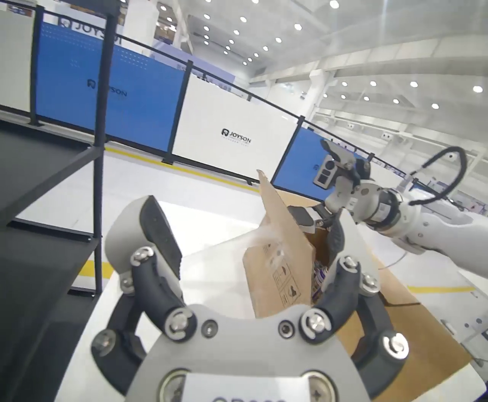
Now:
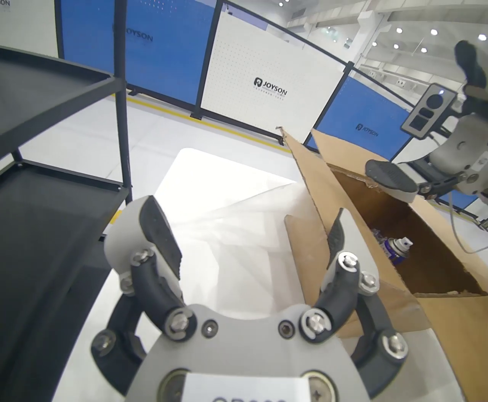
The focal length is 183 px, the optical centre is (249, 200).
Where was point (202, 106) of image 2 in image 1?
[173, 152]
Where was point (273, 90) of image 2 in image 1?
[239, 138]
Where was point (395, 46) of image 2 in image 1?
[343, 97]
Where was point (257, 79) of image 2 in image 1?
[224, 130]
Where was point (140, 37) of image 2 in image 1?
[114, 93]
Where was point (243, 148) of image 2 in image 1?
[213, 189]
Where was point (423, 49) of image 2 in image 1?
[365, 98]
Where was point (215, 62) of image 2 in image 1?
[186, 116]
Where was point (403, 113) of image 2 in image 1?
hidden
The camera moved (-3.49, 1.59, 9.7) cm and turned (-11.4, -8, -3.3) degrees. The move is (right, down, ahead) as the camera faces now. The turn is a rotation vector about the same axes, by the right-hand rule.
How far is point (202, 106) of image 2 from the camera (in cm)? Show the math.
In image 1: (173, 152)
Lens distortion: small
Without the rotation = (173, 152) rotated by (11.4, 8, 3.3) degrees = (201, 110)
Disparity in y = 110 - 106 = 4 px, too small to triangulate
Estimated depth ≈ 215.8 cm
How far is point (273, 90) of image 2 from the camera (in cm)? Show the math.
In image 1: (239, 138)
Lens distortion: small
Without the rotation = (239, 138) rotated by (11.4, 8, 3.3) degrees = (270, 94)
Disparity in y = 94 - 90 = 4 px, too small to triangulate
Estimated depth ≈ 208.9 cm
